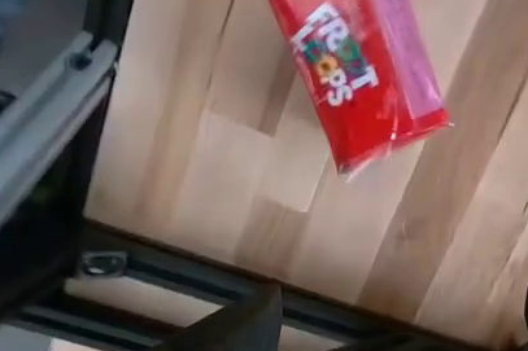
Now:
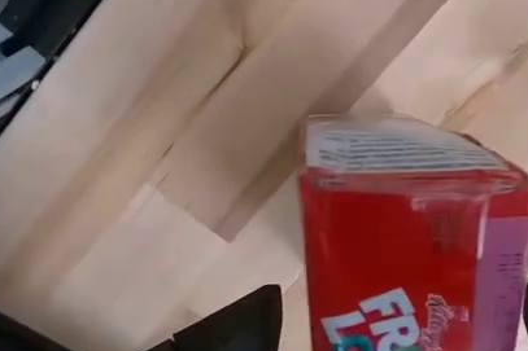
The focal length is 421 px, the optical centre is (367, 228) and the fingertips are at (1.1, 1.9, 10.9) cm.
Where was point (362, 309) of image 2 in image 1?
[310, 22]
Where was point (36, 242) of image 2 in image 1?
[151, 179]
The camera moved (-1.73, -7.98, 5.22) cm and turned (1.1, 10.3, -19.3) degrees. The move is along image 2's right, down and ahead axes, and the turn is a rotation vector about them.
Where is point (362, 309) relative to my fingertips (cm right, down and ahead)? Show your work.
Match in image 1: (310, 22)
Lens distortion: small
Corrected for the turn = (310, 22) rotated by (-1.1, -10.3, 19.3) degrees = (305, 7)
Parallax in y = 7 - 309 = -302 px
Pixels from centre = 7 - 228 = -221 px
Depth = (focal length * move down - pixels from centre * move ahead) / parallax = (421 * (-7.98) - (-221) * 5.22) / (-302) = (-3359.58 - (-1153.62)) / (-302) = -2205.96 / (-302) = 7.3 cm
Right of the camera = (x - centre x) * depth / focal length = (362 - 367) * 7.3 / 421 = -0.1 cm
Down from the camera = (y - centre y) * depth / focal length = (309 - 228) * 7.3 / 421 = 1.4 cm
Offset = (right, down, depth) - fingertips = (-0.1, 1.4, 7.3) - (1.1, 1.9, 10.9) = (-1.2, -0.5, -3.6) cm
Would closing now pinch that exact spot? maybe
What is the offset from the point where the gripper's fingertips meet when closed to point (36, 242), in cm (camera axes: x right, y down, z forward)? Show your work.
Match in image 1: (151, 179)
Lens distortion: small
Corrected for the turn = (151, 179) rotated by (-1.1, -10.3, 19.3) degrees = (79, 92)
Parallax in y = 92 - 242 = -150 px
Pixels from centre = 92 - 228 = -136 px
Depth = (focal length * move down - pixels from centre * move ahead) / parallax = (421 * (-7.98) - (-136) * 5.22) / (-150) = (-3359.58 - (-709.92)) / (-150) = -2649.66 / (-150) = 17.7 cm
Right of the camera ≈ -14.1 cm
Down from the camera ≈ 0.6 cm
Offset = (right, down, depth) - fingertips = (-14.1, 0.6, 17.7) - (1.1, 1.9, 10.9) = (-15.2, -1.3, 6.8) cm
Would closing now pinch that exact spot? no
